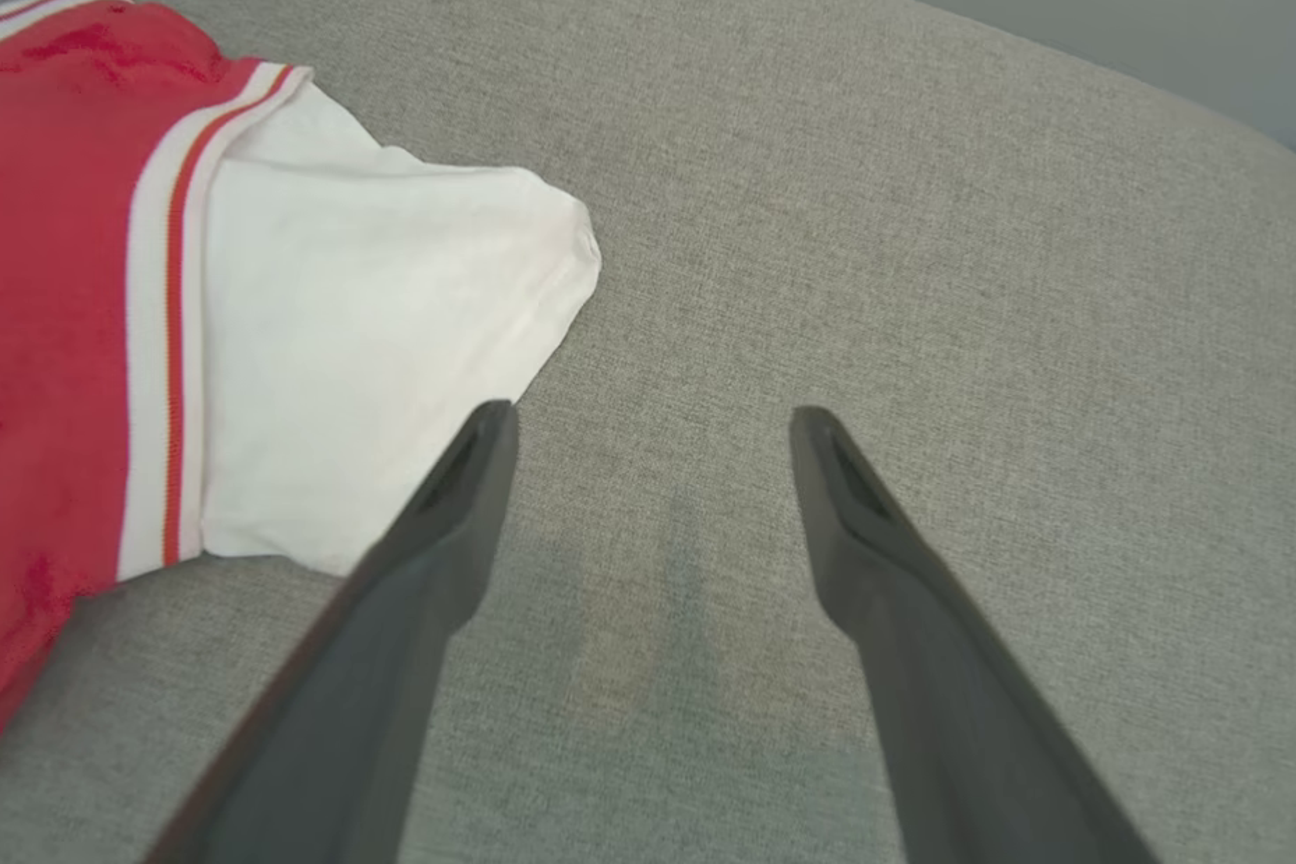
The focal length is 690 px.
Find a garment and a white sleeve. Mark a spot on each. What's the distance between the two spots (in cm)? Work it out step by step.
Garment: at (134, 317), depth ≈ 16.8 cm
White sleeve: at (401, 268), depth ≈ 19.3 cm
Offset across the image ≈ 6.1 cm
Depth offset = 19.3 − 16.8 = 2.5 cm
Straight-line distance = √(offset across the image² + depth offset²) = √(6.1² + 2.5²) = 6.6 cm
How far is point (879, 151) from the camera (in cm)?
24.3
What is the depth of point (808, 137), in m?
0.241
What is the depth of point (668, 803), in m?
0.178
